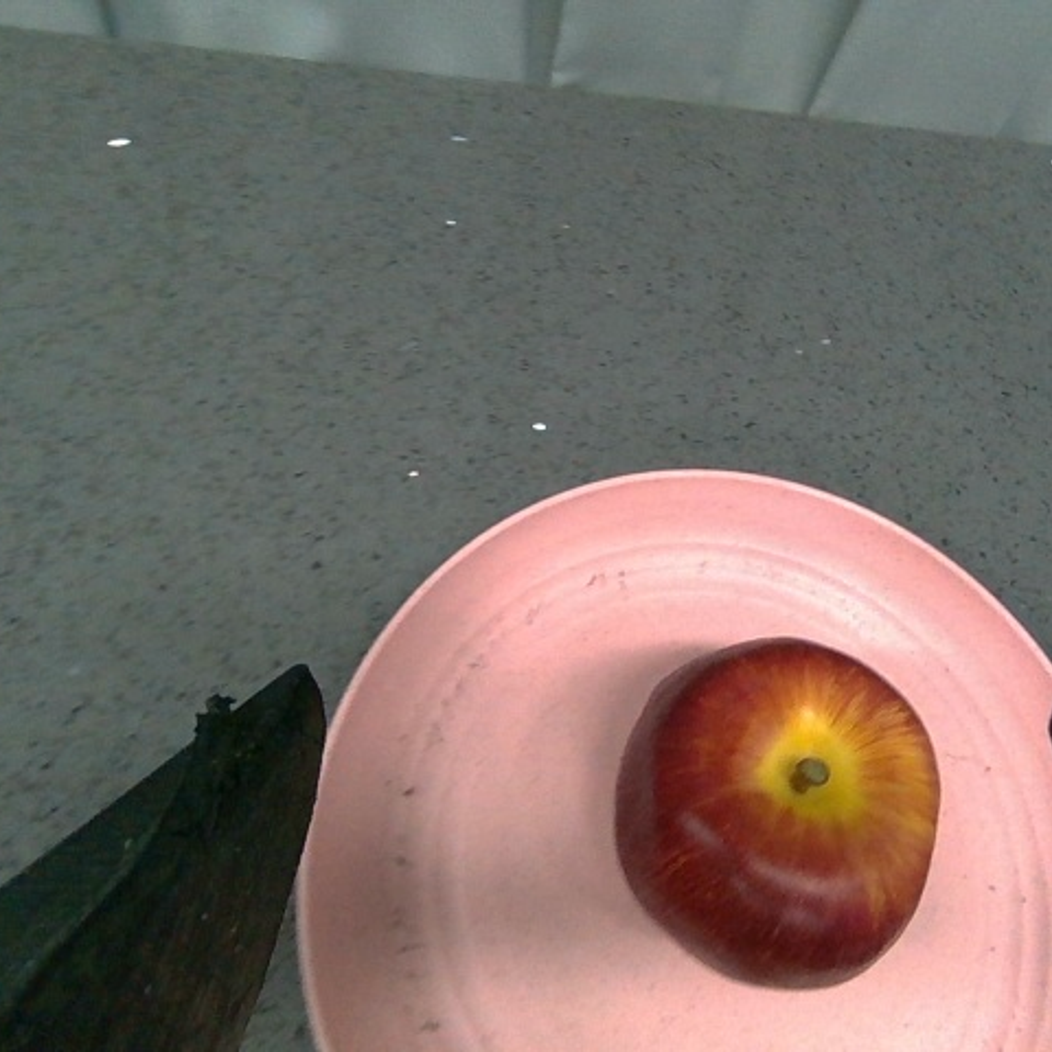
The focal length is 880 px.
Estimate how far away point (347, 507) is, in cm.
29.1
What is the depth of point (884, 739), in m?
0.195
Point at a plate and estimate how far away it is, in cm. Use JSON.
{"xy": [470, 915], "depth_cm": 23.1}
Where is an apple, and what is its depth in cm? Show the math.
Pixel: (776, 816)
Endpoints: (742, 979), (809, 643)
Apparent size = sqrt((809 - 742)^2 + (979 - 643)^2) = 343 px
True size: about 7.6 cm
Depth = focal length * true size / apparent size = 880 * 7.6 / 343 = 19.5 cm
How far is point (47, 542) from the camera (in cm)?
27.2
